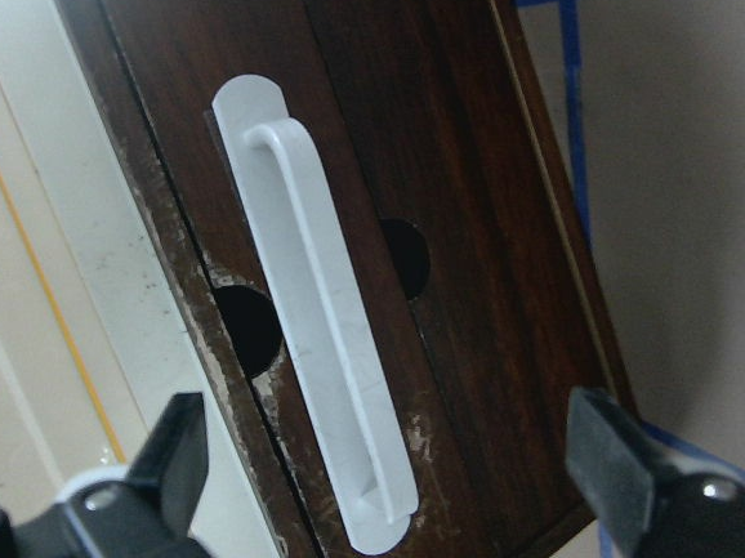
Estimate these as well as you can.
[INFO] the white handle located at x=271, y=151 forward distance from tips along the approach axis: 0.089 metres
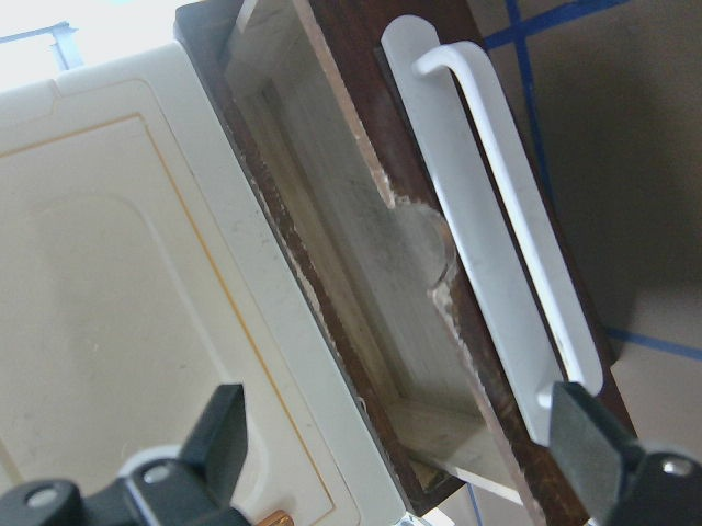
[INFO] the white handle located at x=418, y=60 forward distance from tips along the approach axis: 0.076 metres
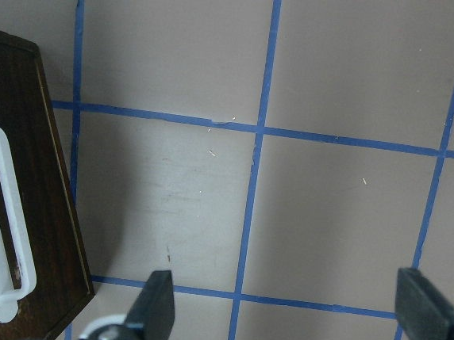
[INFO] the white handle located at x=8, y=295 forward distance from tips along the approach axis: 0.163 metres
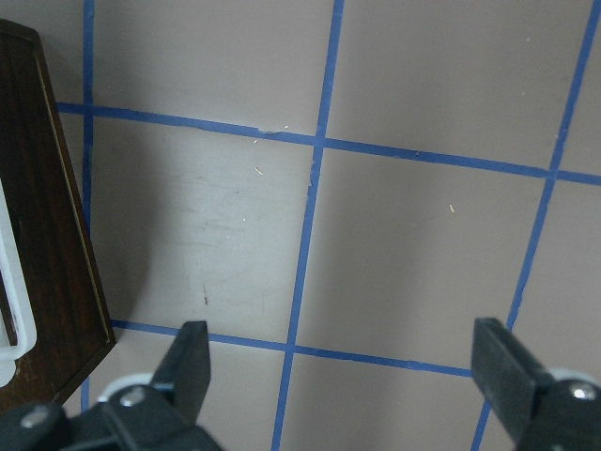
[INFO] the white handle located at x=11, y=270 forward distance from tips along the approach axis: 0.147 metres
